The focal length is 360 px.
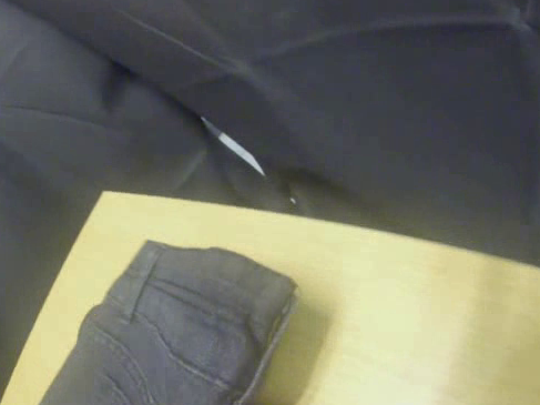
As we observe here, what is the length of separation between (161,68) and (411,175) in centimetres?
34.5

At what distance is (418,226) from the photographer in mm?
535

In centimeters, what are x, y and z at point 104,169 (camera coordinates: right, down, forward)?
(-22.1, -6.0, 44.7)

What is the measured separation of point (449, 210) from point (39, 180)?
562 mm

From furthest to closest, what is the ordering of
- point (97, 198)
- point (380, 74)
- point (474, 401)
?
point (97, 198) > point (380, 74) > point (474, 401)

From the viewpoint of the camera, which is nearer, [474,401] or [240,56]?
[474,401]

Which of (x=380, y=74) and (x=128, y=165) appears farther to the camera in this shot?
(x=128, y=165)

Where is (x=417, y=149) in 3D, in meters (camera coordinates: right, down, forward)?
(0.184, -0.082, 0.412)

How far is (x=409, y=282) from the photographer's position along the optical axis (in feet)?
0.505

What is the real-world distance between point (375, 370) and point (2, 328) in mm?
456

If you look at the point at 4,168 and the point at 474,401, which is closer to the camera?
the point at 474,401

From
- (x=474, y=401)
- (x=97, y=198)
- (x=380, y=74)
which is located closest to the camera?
(x=474, y=401)

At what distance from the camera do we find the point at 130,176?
18.94 inches

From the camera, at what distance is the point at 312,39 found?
327mm

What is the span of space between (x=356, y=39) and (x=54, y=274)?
18.92 inches

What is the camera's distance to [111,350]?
15.3 cm

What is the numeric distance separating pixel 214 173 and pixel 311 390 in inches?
20.61

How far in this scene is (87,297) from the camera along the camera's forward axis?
0.271m

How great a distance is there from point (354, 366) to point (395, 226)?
1.511 ft

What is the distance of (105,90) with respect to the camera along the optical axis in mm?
401

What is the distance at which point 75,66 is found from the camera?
0.365m

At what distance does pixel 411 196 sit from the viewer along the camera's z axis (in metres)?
0.483

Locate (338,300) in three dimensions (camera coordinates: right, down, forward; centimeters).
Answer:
(3.5, 5.2, 16.5)
